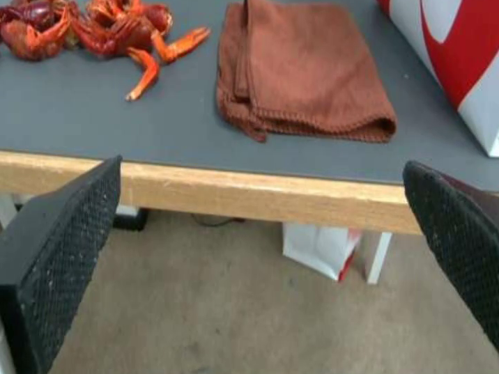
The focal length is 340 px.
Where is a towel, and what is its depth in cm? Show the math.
Pixel: (302, 68)
Opposite edges: (217, 68), (377, 68)
Size in the image = 377 - 217 = 160 px
Actual size: about 14.6 cm
Depth = focal length * actual size / size in the image = 340 * 14.6 / 160 = 31.0 cm
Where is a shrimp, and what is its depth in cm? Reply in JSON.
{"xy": [63, 26], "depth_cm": 34.4}
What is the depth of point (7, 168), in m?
0.244
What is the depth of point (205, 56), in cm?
35.2
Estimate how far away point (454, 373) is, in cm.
89.8
